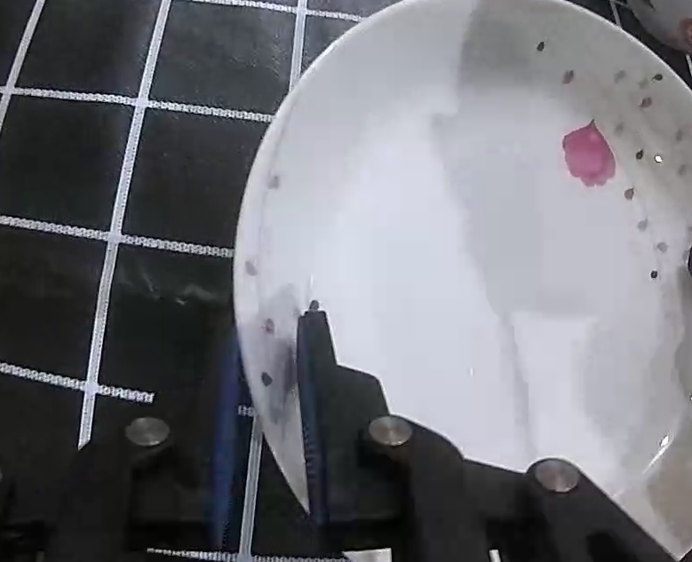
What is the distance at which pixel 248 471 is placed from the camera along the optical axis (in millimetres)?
155

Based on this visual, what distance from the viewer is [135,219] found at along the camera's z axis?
161mm

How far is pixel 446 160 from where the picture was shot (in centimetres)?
16.8

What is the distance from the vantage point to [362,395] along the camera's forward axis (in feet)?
0.312

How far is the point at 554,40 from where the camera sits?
0.167 metres

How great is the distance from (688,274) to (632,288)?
0.087ft

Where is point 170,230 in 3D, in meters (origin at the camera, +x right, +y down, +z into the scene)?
(-0.055, -0.015, 0.163)

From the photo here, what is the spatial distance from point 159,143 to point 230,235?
39 mm

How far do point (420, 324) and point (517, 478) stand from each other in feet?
0.263

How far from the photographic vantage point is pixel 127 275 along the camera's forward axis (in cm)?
15.8

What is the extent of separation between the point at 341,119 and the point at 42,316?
0.357 ft

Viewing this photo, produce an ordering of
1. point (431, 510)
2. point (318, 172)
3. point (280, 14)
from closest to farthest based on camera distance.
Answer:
point (431, 510) < point (318, 172) < point (280, 14)

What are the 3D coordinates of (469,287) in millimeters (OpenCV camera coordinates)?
(38, 3, 166)

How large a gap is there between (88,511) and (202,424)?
2.6 centimetres

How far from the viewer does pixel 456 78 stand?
165mm

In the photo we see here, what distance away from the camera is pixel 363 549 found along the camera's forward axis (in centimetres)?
7.5

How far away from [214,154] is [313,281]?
5.9 centimetres

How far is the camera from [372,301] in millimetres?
153

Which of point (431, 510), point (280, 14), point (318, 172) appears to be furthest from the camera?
point (280, 14)

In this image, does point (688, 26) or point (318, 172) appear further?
point (688, 26)

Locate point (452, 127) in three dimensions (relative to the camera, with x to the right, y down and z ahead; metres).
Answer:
(0.035, -0.048, 0.169)

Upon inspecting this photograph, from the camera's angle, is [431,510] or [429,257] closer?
[431,510]

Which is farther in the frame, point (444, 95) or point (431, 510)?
point (444, 95)
